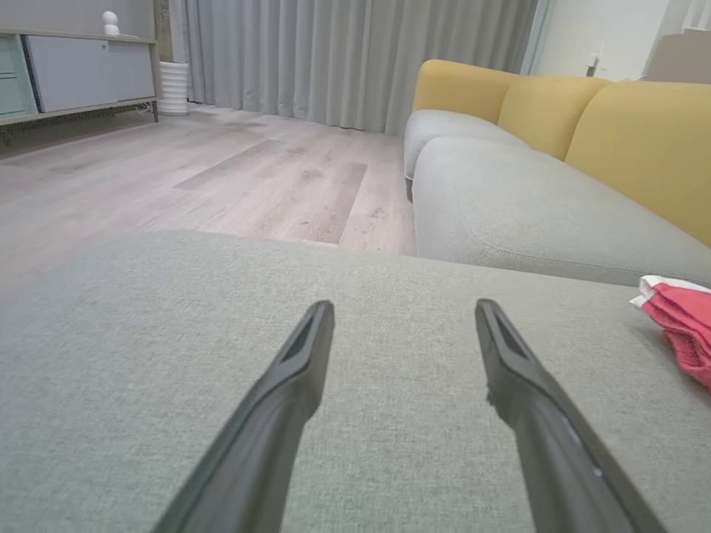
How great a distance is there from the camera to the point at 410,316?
286 millimetres

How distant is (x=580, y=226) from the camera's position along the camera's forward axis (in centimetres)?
60.4

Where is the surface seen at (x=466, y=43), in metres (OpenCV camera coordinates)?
(0.959, -1.947, 3.098)

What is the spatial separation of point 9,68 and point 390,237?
1.72 metres

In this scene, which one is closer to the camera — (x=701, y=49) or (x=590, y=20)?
(x=701, y=49)

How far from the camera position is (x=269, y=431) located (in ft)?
0.22

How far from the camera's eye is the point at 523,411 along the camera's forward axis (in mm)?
71

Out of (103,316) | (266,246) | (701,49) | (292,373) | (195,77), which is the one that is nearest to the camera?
(292,373)

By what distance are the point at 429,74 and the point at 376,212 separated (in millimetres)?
1543

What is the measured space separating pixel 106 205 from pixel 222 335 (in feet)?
4.44

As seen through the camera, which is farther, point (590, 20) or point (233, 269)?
point (590, 20)

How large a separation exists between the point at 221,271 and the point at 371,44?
3459 mm

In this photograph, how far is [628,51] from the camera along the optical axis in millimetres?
1569

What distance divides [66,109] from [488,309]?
7.924 feet

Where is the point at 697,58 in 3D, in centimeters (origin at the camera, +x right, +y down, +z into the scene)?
(123.4, -76.4, 115.0)

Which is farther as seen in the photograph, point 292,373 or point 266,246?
point 266,246

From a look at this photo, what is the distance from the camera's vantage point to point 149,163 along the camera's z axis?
71.49 inches

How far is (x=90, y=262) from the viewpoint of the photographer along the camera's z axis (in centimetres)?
35.5

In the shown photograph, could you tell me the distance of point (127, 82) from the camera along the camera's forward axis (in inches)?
89.26

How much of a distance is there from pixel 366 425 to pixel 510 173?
837 millimetres

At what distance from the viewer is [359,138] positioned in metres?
3.07

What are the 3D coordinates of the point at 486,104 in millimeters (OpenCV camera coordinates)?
(915, -1138, 2468)

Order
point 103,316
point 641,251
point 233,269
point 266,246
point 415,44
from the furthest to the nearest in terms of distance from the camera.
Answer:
point 415,44, point 641,251, point 266,246, point 233,269, point 103,316
